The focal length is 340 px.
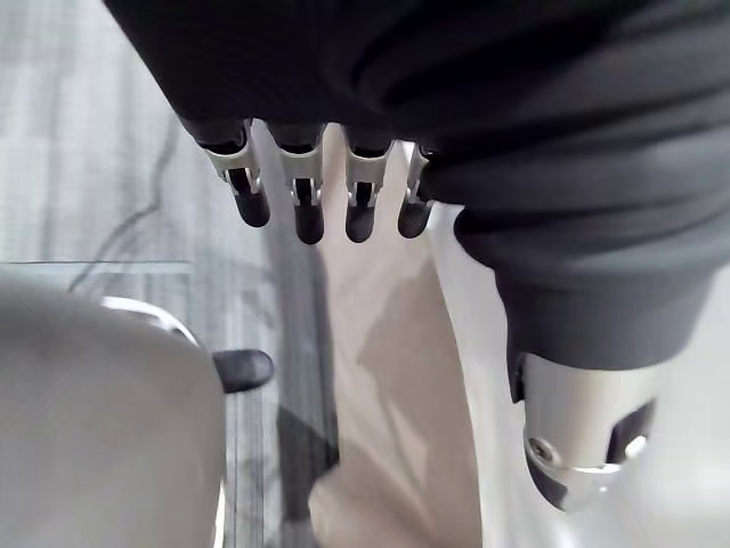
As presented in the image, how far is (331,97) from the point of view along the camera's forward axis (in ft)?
0.232

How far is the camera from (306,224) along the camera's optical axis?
18.2cm

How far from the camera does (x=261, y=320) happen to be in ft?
2.169

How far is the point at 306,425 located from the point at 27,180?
0.677 meters

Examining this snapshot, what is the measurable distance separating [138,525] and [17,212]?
77.1 centimetres

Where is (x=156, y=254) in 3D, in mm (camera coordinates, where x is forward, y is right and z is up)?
(646, -408, 59)

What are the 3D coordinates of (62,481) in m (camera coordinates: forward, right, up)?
(0.103, -0.095, -0.059)

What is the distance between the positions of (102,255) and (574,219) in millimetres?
777

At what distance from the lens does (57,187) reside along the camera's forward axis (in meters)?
0.636

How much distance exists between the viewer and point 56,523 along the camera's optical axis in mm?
98

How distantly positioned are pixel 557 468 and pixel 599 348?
0.043m

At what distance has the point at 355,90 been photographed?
0.210 ft

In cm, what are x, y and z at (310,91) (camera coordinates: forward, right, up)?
(7.1, -1.3, 4.0)

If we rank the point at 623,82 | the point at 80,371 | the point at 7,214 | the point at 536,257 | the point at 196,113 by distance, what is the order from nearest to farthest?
1. the point at 623,82
2. the point at 536,257
3. the point at 196,113
4. the point at 80,371
5. the point at 7,214

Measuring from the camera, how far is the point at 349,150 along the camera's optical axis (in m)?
0.133

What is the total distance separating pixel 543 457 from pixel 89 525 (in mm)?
138

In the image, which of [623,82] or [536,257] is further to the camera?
[536,257]

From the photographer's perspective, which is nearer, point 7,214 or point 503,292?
point 503,292

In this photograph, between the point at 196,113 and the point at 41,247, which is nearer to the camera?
the point at 196,113

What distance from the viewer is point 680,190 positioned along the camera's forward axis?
5.0cm

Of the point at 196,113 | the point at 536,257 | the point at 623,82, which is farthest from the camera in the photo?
the point at 196,113

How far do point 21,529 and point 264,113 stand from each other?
0.430 feet

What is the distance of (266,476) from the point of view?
0.605 metres
